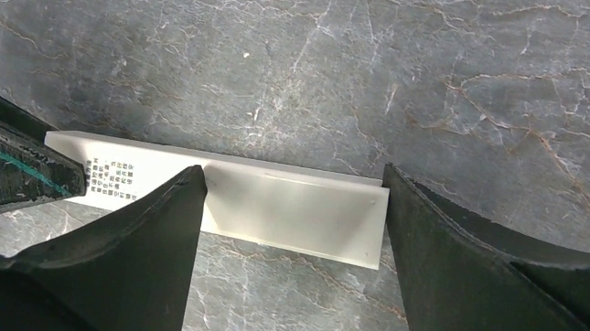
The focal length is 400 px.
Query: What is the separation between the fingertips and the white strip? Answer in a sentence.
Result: It measures 1.5 cm.
